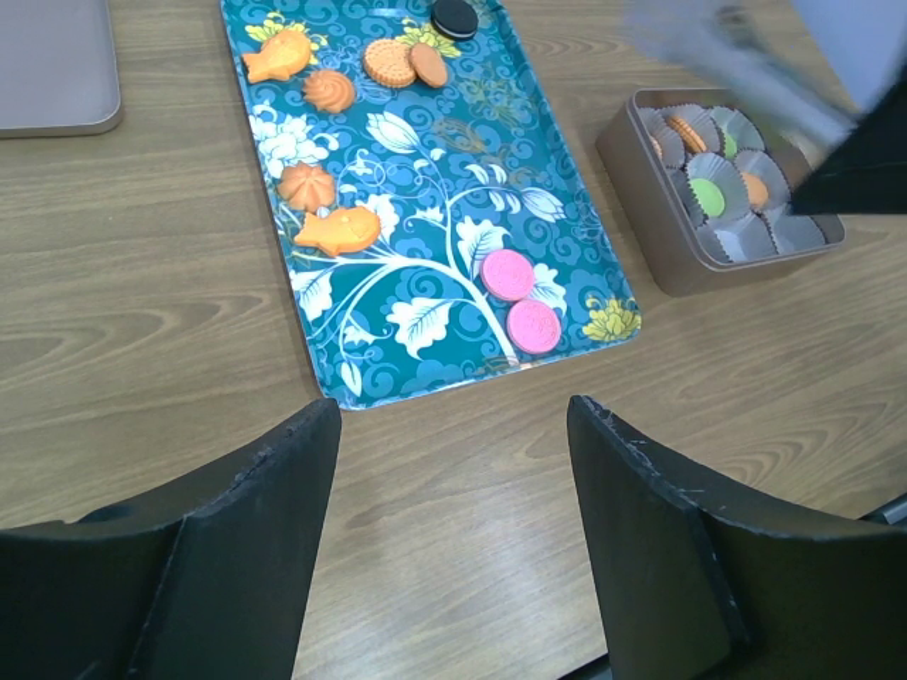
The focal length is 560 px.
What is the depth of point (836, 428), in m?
0.498
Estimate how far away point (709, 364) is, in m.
0.477
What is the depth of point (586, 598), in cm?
37.4
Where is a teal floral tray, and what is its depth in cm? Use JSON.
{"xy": [464, 169], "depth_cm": 46.5}
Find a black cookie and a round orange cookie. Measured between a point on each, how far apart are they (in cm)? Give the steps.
Black cookie: at (461, 27), depth ≈ 51.3 cm
Round orange cookie: at (386, 57), depth ≈ 46.7 cm
Offset in the image plane ≈ 8.2 cm
Depth offset = 51.3 − 46.7 = 4.6 cm
Straight-line distance = √(offset in the image plane² + depth offset²) = √(8.2² + 4.6²) = 9.4 cm
